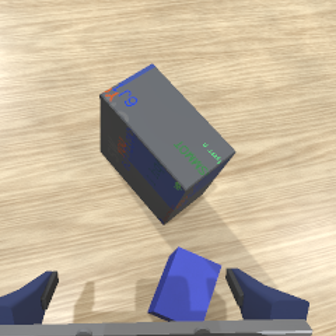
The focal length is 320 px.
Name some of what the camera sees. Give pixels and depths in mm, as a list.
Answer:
- box (160,142): 194 mm
- block (185,287): 198 mm

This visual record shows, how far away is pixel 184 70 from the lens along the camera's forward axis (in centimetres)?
31.7

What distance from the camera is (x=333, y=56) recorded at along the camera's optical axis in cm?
36.3

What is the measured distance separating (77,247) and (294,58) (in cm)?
28.2

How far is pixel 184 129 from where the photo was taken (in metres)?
0.201

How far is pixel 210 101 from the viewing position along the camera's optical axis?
1.009 ft

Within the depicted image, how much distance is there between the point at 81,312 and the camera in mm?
206

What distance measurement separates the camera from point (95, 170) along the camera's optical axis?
25.6 cm

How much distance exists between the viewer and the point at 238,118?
0.305 m

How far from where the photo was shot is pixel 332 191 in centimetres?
29.0

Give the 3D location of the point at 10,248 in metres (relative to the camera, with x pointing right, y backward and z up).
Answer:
(-0.112, -0.216, -0.057)

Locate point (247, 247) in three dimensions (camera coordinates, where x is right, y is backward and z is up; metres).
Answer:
(0.061, -0.251, -0.063)
